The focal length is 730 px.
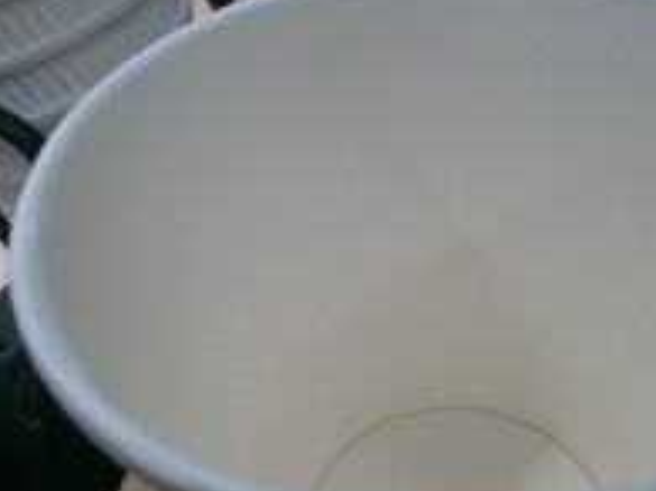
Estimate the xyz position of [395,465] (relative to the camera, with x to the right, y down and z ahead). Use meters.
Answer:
(0.012, 0.040, 0.130)

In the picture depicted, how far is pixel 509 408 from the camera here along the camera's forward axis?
0.429 ft

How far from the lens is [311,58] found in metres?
0.099

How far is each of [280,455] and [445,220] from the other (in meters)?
0.047

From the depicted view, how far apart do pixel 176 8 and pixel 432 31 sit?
11.8 centimetres

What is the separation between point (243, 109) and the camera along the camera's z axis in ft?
0.319

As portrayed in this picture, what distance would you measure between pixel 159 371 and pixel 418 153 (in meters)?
0.048

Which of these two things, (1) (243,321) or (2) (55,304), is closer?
(2) (55,304)

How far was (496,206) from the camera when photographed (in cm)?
11.0

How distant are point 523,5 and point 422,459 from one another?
79 mm

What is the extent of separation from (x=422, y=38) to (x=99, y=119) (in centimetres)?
4.4

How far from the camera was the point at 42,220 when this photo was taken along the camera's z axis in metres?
0.075

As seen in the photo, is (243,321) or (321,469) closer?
(243,321)

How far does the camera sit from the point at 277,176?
0.336ft

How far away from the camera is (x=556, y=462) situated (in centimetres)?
12.2

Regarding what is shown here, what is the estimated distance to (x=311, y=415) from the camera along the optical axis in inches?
4.88

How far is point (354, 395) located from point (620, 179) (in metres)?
0.061

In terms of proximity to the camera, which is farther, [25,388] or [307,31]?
[307,31]

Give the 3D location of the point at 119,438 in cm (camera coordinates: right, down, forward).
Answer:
(-1.6, 1.5, 5.5)

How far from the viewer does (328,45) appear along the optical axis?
9.9cm

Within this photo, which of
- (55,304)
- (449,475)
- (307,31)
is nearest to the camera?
(55,304)

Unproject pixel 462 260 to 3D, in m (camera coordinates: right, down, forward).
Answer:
(0.022, 0.002, 0.117)

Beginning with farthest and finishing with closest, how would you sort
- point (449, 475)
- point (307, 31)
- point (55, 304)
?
point (449, 475)
point (307, 31)
point (55, 304)
